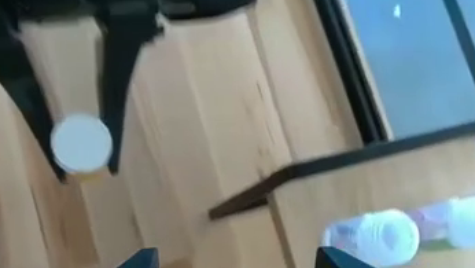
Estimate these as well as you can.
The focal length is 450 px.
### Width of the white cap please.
2.5 centimeters

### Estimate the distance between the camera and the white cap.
18.9 centimeters

